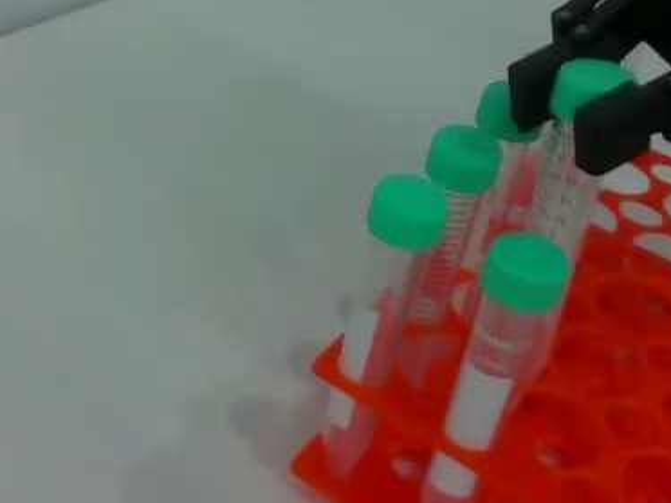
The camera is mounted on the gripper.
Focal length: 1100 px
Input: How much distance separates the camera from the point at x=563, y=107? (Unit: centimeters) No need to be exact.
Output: about 32 cm
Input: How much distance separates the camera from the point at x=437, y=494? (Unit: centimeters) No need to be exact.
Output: about 34 cm
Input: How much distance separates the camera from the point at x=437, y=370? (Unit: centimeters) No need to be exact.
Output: about 37 cm
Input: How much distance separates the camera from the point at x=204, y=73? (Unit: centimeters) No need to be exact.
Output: about 55 cm
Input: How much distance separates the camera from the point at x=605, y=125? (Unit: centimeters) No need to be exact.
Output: about 30 cm
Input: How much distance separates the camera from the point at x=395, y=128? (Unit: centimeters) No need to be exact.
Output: about 54 cm
